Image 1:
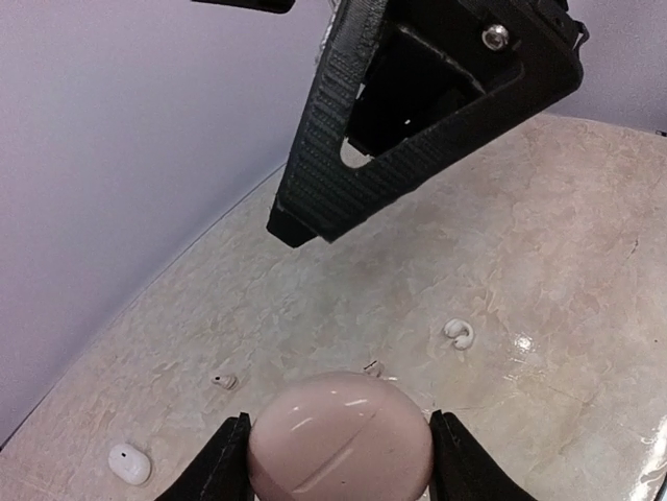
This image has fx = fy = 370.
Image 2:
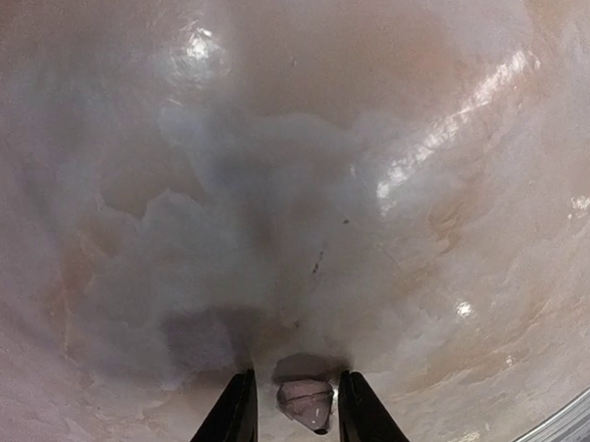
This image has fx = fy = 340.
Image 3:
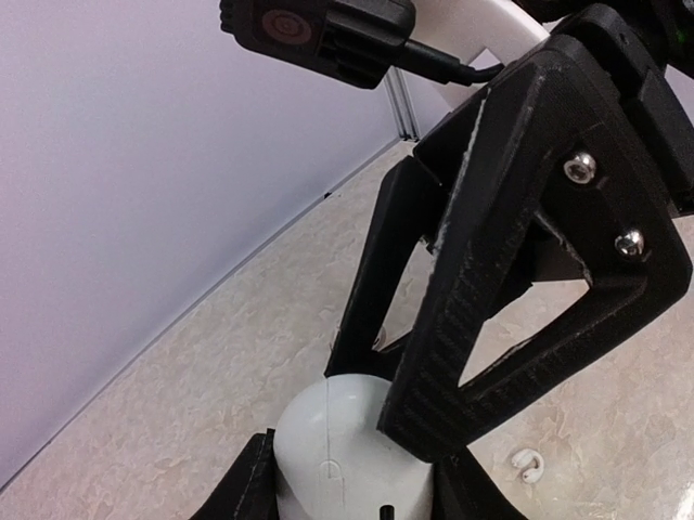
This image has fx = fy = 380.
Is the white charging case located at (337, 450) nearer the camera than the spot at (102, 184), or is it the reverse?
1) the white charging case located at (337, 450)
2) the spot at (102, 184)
1) the white charging case located at (337, 450)

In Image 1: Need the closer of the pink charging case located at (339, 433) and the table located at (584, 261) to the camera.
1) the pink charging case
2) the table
1) the pink charging case

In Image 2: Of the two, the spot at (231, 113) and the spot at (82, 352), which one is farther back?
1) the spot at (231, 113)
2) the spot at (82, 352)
2) the spot at (82, 352)

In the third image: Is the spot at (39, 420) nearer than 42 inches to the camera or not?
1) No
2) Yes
2) Yes

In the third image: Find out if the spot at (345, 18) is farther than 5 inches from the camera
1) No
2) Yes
1) No

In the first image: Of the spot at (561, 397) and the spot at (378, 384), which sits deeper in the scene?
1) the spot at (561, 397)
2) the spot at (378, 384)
1) the spot at (561, 397)

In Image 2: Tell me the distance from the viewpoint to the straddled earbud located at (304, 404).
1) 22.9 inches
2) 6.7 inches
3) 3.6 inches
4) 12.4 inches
3) 3.6 inches

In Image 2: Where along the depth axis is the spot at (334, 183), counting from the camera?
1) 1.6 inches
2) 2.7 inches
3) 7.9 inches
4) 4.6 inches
2) 2.7 inches

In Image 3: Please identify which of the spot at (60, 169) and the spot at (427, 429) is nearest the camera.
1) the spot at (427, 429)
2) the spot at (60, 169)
1) the spot at (427, 429)

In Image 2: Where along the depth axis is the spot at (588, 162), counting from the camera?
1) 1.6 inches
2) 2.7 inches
2) 2.7 inches

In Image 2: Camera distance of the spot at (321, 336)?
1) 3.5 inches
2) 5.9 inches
1) 3.5 inches

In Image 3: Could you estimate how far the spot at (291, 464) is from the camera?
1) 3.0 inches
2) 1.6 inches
1) 3.0 inches

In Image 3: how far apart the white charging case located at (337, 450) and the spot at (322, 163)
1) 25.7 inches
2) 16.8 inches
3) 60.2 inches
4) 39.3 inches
1) 25.7 inches

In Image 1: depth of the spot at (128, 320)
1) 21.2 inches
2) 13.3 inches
1) 21.2 inches

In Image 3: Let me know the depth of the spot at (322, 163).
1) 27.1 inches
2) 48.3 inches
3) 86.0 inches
1) 27.1 inches

